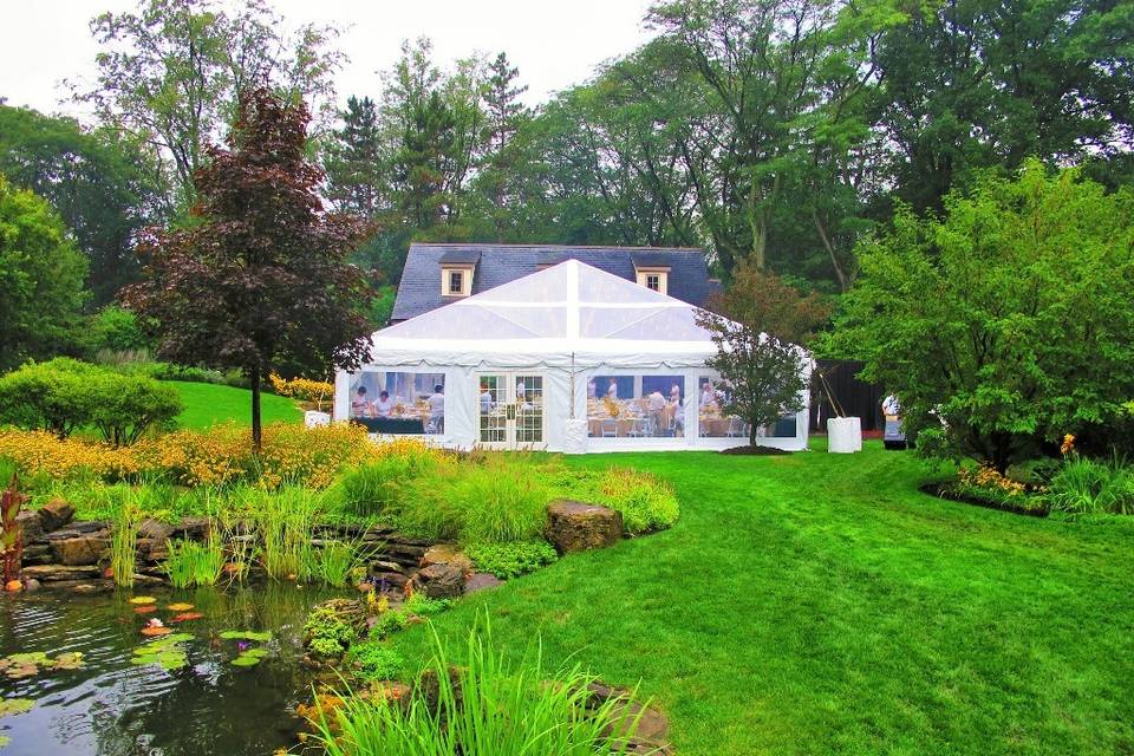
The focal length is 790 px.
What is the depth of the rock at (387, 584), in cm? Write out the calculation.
Edge pixels: (369, 583), (411, 581)
Actual size ~ 37.7 cm
Size in the image = sqrt((411 - 369)**2 + (583 - 581)**2) = 42 px
Distance from the camera = focal length * actual size / size in the image = 790 * 37.7 / 42 = 709.1 cm
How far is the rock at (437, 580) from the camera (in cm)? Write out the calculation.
Edge pixels: (414, 580), (465, 580)
Actual size ~ 39.0 cm
Size in the image = 465 - 414 = 51 px
Distance from the camera = focal length * actual size / size in the image = 790 * 39.0 / 51 = 604.1 cm
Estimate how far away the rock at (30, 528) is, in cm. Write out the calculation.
Edge pixels: (24, 510), (34, 540)
Actual size ~ 30.4 cm
Size in the image = sqrt((34 - 24)**2 + (540 - 510)**2) = 32 px
Distance from the camera = focal length * actual size / size in the image = 790 * 30.4 / 32 = 750.5 cm
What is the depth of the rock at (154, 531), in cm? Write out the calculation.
Edge pixels: (139, 526), (172, 535)
Actual size ~ 32.9 cm
Size in the image = sqrt((172 - 139)**2 + (535 - 526)**2) = 34 px
Distance from the camera = focal length * actual size / size in the image = 790 * 32.9 / 34 = 764.4 cm
